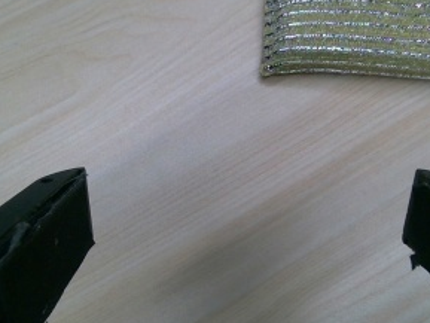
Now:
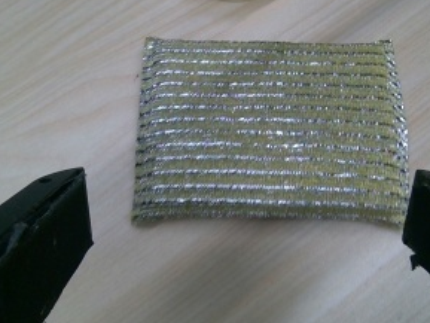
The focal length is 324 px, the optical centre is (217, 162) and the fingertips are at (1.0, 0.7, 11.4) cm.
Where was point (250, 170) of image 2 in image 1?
[384, 24]
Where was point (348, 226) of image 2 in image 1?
out of view
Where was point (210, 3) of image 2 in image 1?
out of view
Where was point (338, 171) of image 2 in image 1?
out of view
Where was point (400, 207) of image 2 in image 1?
out of view
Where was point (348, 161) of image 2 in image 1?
out of view
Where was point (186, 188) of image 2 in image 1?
[320, 38]
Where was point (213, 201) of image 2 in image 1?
[346, 50]
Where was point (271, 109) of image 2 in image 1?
out of view
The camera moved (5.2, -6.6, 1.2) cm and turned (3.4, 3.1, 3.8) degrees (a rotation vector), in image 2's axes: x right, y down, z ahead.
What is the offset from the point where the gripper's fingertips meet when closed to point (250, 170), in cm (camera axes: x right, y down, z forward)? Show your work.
Match in image 1: (384, 24)
Lens distortion: small
With the camera's turn undone = (384, 24) rotated by (-3.4, -3.1, -3.8) degrees = (350, 40)
Parallax in y = 40 - 170 = -130 px
Pixels from centre = 40 - 162 = -122 px
Depth = (focal length * move down - pixels from centre * move ahead) / parallax = (324 * (-6.6) - (-122) * 1.2) / (-130) = (-2138.4 - (-146.4)) / (-130) = -1992 / (-130) = 15.3 cm
Right of the camera = (x - centre x) * depth / focal length = (250 - 217) * 15.3 / 324 = 1.6 cm
Down from the camera = (y - centre y) * depth / focal length = (170 - 162) * 15.3 / 324 = 0.4 cm
From the fingertips = (right, down, depth) - fingertips = (1.6, 0.4, 15.3) - (1.0, 0.7, 11.4) = (0.6, -0.3, 3.9) cm
Would closing now pinch that exact spot? no
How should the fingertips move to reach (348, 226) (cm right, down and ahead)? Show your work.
Match in image 1: out of view, so can't triangulate
Estimated depth: about 15.3 cm
Right of the camera = (x - centre x) * depth / focal length = (348 - 217) * 15.3 / 324 = 6.2 cm
Down from the camera = (y - centre y) * depth / focal length = (226 - 162) * 15.3 / 324 = 3.0 cm
From the fingertips = (right, down, depth) - fingertips = (6.2, 3.0, 15.3) - (1.0, 0.7, 11.4) = (5.2, 2.3, 3.9) cm
Would closing now pinch that exact spot? no
